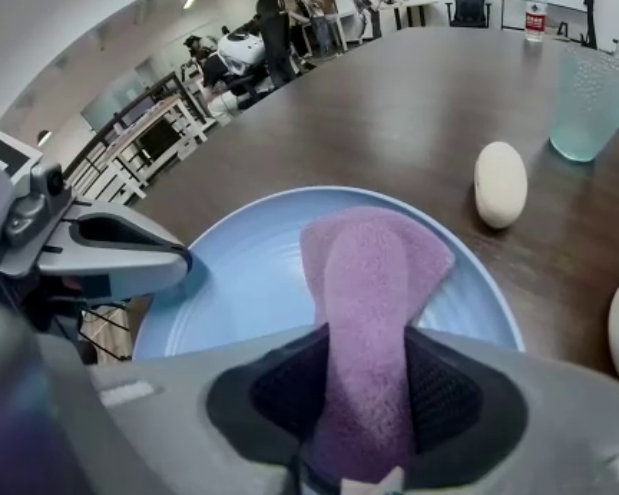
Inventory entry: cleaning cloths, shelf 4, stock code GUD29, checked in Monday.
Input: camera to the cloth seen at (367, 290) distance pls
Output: 0.097 meters.
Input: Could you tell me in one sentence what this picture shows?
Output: A robot gripper holds a purple cloth over a blue plate on a dark wooden table, with another gripper at the left and a room with furniture in the background.
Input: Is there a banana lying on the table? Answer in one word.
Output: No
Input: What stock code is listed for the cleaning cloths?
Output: The stock code listed is GUD29.
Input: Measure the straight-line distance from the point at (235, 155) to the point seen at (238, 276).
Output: 0.242 meters.
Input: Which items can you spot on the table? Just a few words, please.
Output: Plate, purple cloth, white oval object, tumbler, bottle
